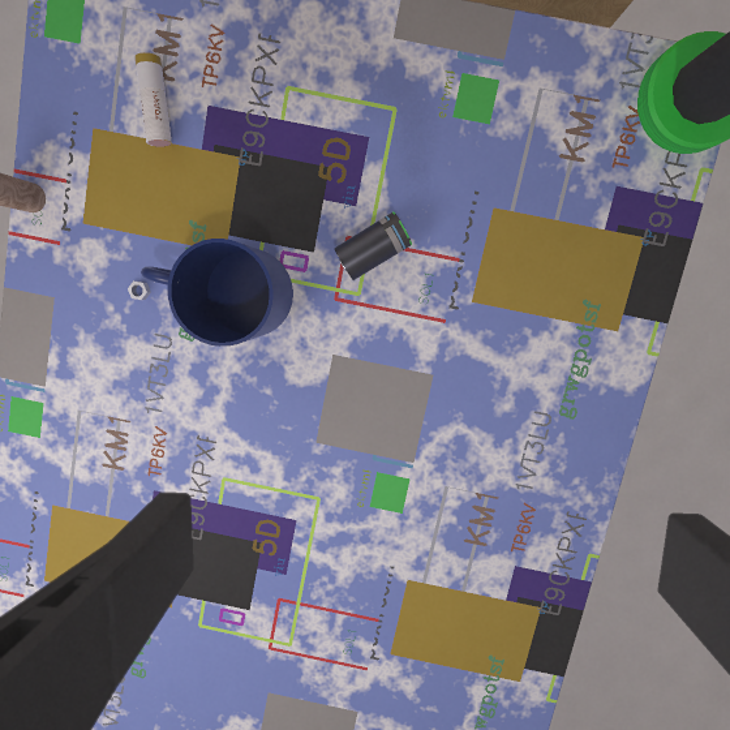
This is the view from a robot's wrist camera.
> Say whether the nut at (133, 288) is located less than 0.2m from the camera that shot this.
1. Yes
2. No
2. No
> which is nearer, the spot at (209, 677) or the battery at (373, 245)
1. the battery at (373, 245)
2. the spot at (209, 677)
1. the battery at (373, 245)
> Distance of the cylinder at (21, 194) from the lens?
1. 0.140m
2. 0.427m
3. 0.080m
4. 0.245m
2. 0.427m
